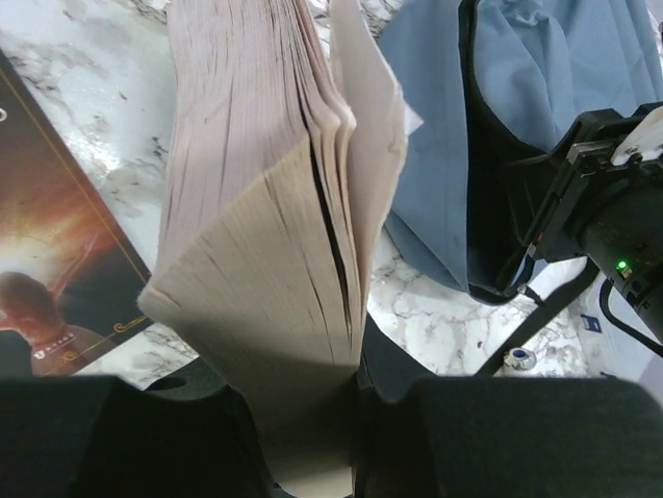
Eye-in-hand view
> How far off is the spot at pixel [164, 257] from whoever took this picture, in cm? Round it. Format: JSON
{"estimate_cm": 7}
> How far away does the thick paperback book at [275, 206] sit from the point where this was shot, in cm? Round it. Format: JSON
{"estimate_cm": 7}
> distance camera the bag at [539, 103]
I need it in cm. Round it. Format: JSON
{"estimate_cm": 36}
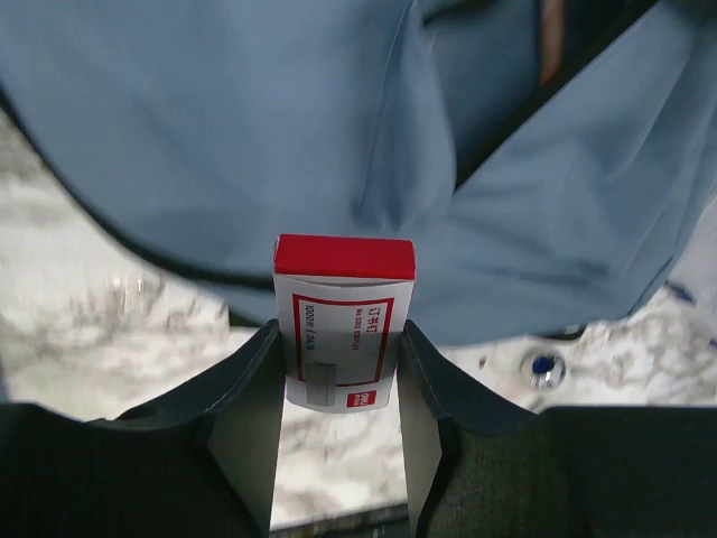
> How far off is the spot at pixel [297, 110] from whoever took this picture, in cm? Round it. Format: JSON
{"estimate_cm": 22}
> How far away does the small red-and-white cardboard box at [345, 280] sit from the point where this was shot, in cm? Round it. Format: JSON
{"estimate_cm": 11}
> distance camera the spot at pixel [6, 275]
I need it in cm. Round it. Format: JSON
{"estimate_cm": 26}
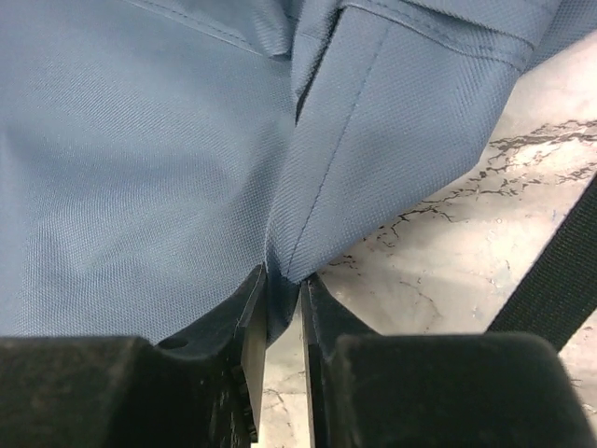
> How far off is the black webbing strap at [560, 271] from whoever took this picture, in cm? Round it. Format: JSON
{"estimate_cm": 14}
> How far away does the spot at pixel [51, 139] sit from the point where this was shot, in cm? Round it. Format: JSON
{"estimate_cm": 17}
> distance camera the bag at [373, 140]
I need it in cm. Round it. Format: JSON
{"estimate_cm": 11}
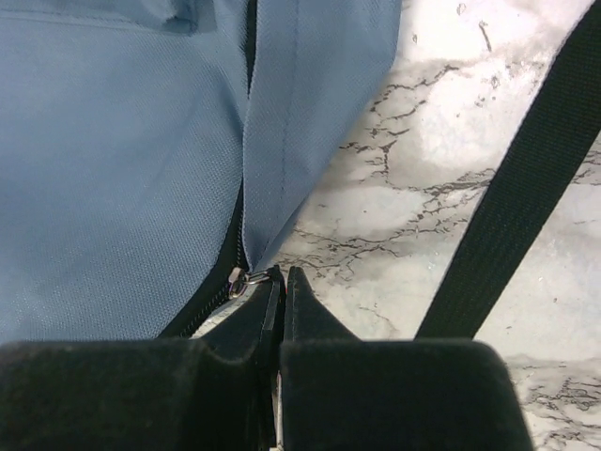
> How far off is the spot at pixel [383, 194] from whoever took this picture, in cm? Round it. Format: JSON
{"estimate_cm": 17}
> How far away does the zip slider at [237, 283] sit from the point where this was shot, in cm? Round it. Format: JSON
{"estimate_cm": 15}
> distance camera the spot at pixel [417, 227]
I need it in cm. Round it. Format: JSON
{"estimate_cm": 17}
